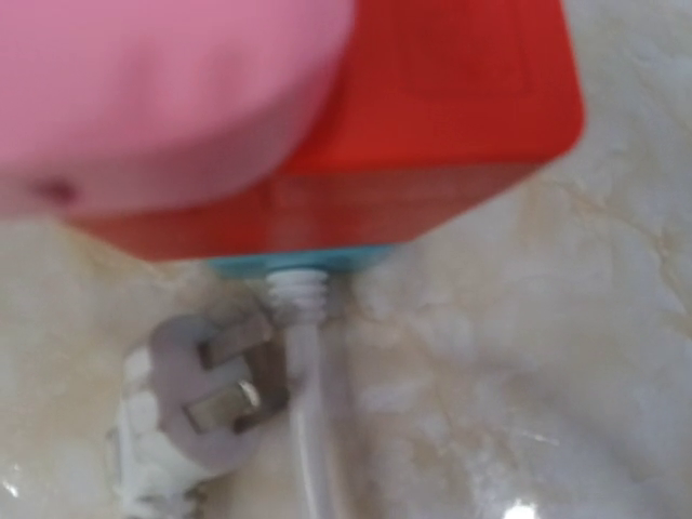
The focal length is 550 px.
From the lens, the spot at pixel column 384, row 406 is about 13.4 cm away.
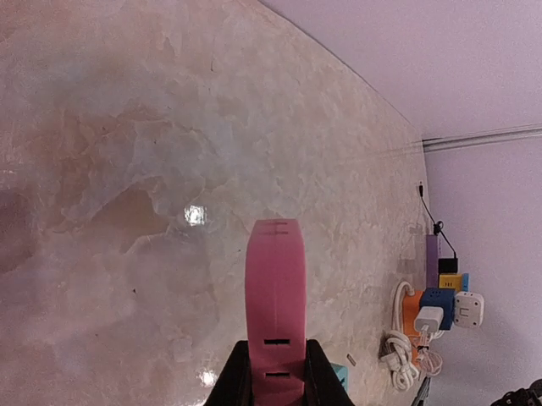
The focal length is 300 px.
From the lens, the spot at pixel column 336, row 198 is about 30.3 cm away.
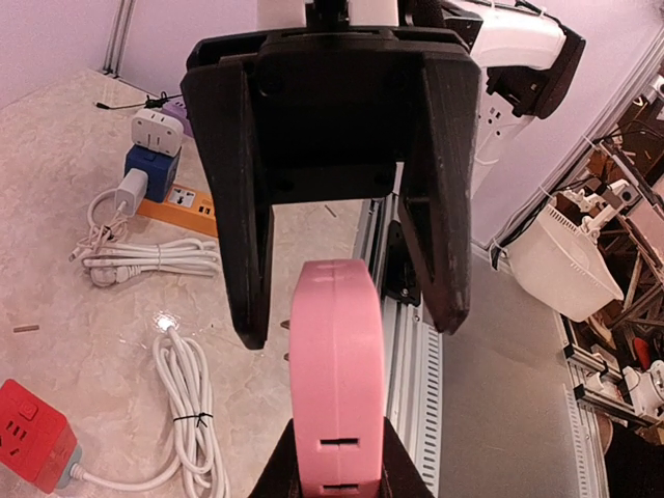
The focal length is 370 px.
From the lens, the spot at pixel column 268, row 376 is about 39.0 cm away.
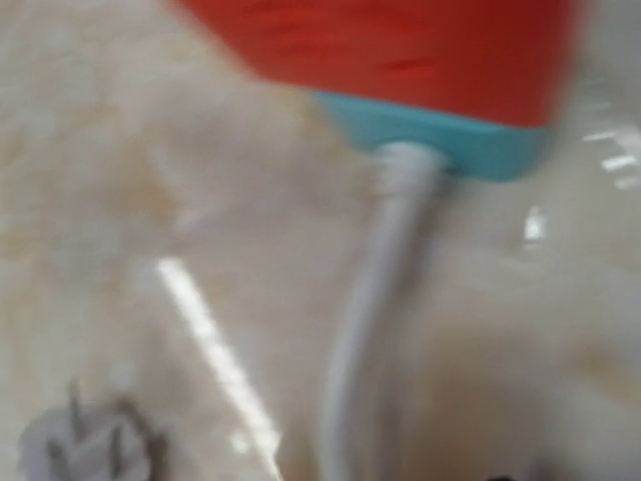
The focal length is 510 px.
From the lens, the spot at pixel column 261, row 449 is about 12.2 cm away.
